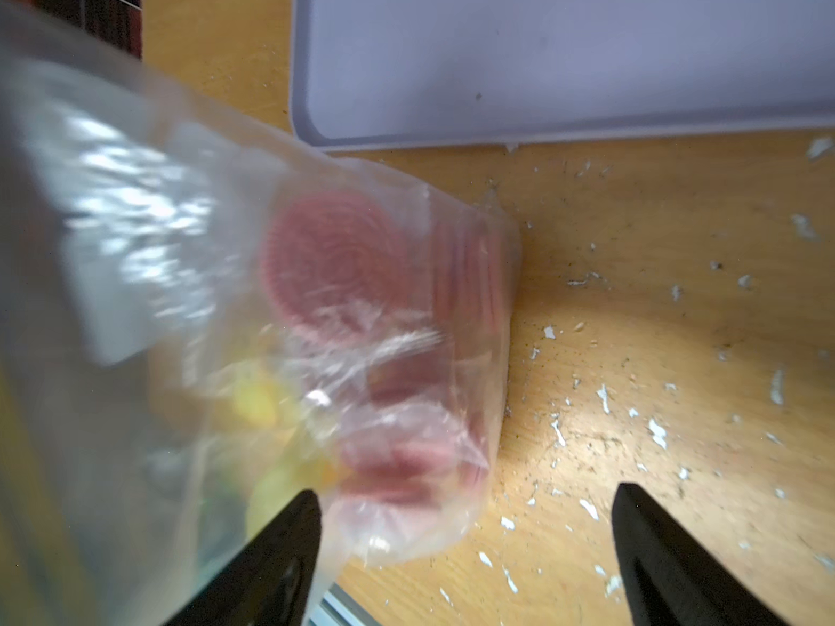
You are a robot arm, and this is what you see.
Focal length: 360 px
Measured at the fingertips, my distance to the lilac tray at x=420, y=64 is 21.7 centimeters.
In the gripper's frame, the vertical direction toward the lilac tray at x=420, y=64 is up.
